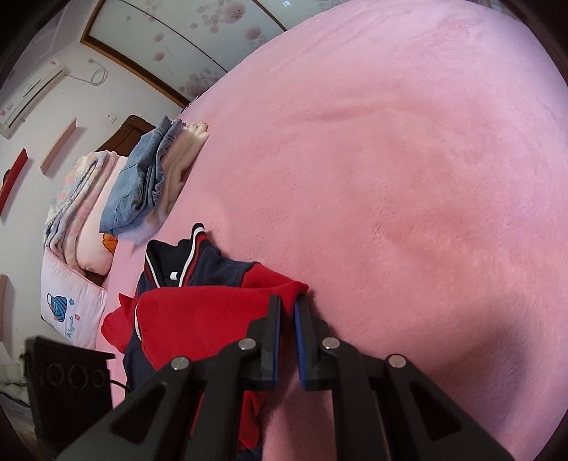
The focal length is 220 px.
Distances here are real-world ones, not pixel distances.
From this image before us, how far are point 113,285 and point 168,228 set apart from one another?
495 mm

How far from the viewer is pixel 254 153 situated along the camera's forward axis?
233 mm

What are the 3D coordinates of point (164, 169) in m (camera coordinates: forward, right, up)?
(0.361, -0.234, 0.147)

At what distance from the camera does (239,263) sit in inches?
6.69

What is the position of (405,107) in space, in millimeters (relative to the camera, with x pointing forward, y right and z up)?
(121, 91, 103)

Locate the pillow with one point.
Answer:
(71, 305)

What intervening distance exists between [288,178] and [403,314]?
136 millimetres

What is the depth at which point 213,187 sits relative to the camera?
0.882ft

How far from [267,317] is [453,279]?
8.9cm

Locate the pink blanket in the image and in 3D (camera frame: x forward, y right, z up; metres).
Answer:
(408,177), at (0.105, 0.070, 0.038)

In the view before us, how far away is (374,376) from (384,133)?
0.146m

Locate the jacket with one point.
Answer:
(213, 312)

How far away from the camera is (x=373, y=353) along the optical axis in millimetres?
86

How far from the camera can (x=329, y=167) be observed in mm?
149

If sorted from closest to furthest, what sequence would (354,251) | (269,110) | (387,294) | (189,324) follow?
1. (387,294)
2. (354,251)
3. (189,324)
4. (269,110)

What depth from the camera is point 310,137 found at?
0.586ft

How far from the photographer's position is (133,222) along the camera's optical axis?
37.1 centimetres

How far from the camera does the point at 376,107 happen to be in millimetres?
140

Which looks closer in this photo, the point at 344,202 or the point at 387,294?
the point at 387,294

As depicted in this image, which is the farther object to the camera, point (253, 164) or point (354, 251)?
point (253, 164)
